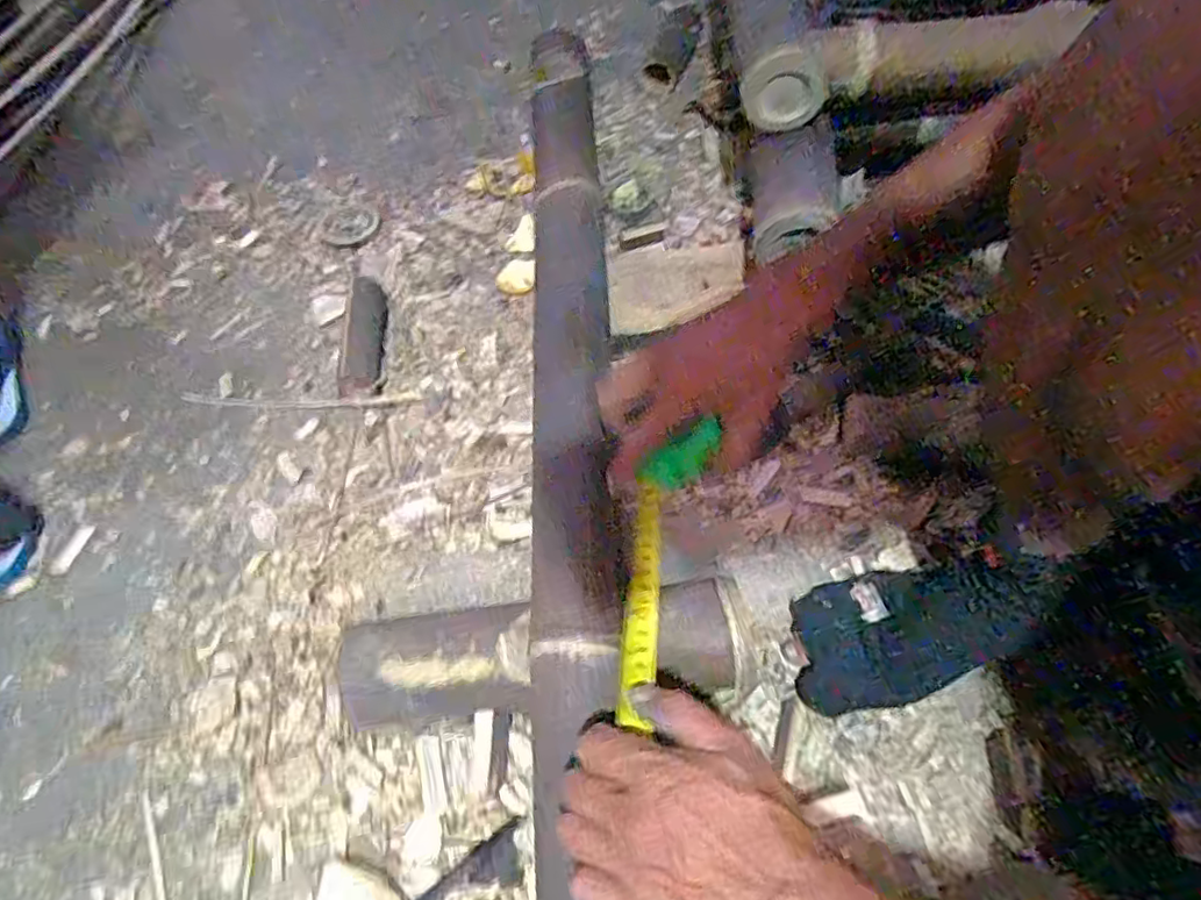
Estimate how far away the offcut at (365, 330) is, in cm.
72.4
